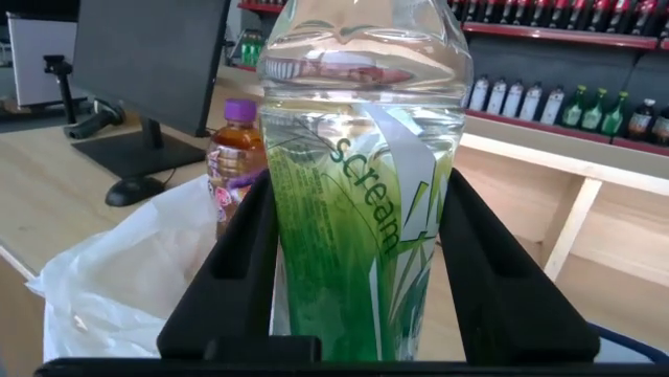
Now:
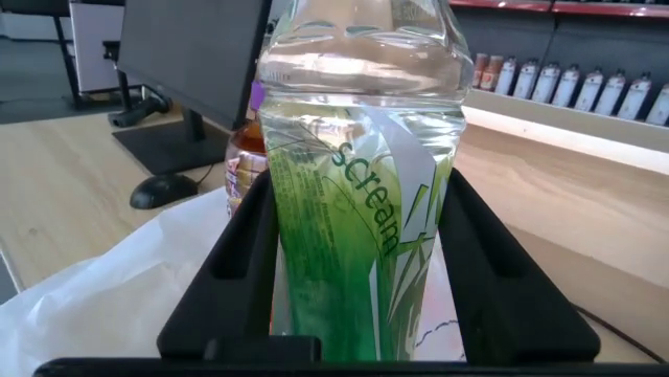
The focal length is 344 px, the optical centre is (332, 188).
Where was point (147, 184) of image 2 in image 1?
[120, 186]
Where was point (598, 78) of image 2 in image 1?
[501, 83]
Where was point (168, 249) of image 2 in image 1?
[164, 221]
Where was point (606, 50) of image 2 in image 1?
[506, 61]
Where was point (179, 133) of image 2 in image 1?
[138, 142]
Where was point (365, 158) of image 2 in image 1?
moved
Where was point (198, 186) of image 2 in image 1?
[164, 186]
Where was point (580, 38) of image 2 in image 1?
[486, 50]
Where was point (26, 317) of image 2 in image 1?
[71, 268]
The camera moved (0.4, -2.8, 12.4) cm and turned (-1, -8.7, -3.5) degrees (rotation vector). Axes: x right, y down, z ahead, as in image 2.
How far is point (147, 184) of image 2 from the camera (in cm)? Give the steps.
Same point in image 1: (120, 186)
Lens distortion: small
Corrected for the turn = (120, 186) rotated by (1, 8.7, 3.5) degrees = (187, 170)
Parallax in x = 187 − 147 = 40 px
Pixels from centre = 187 − 332 = -145 px
Depth = (focal length × move right − pixels from centre × move ahead) / parallax = (344 × 0.4 − (-145) × 12.4) / 40 = (137.6 − (-1798)) / 40 = 1935.6 / 40 = 48.4 cm
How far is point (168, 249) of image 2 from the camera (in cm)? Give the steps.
Same point in image 1: (164, 221)
Lens distortion: small
Corrected for the turn = (164, 221) rotated by (1, 8.7, 3.5) degrees = (223, 205)
Parallax in x = 223 − 168 = 55 px
Pixels from centre = 223 − 332 = -109 px
Depth = (focal length × move right − pixels from centre × move ahead) / parallax = (344 × 0.4 − (-109) × 12.4) / 55 = (137.6 − (-1351.6)) / 55 = 1489.2 / 55 = 27.1 cm
